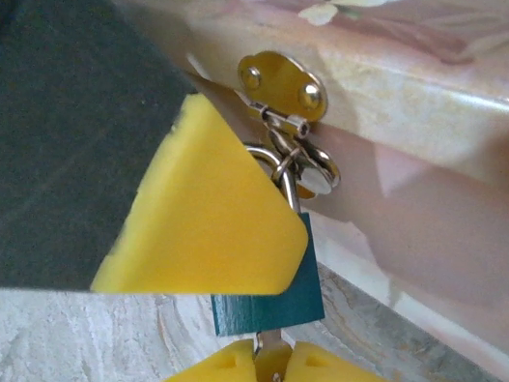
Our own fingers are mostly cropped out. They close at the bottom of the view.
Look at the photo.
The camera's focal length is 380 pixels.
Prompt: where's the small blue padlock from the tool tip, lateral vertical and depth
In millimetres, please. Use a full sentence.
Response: It's 1 mm to the right, 21 mm up and 1 mm back.

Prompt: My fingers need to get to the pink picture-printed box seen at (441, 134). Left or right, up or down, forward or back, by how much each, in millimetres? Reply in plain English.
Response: To get to the pink picture-printed box: 27 mm to the right, 59 mm up and 9 mm back.

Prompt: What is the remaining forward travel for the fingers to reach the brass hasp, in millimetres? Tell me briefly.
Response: About 12 mm along the axis.

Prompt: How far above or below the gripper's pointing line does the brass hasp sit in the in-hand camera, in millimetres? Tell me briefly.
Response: Move 64 mm up.

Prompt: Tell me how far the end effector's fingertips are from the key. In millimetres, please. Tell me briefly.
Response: It's 12 mm.

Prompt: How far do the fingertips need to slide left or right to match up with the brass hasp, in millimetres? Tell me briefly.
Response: Looks like 2 mm to the right.

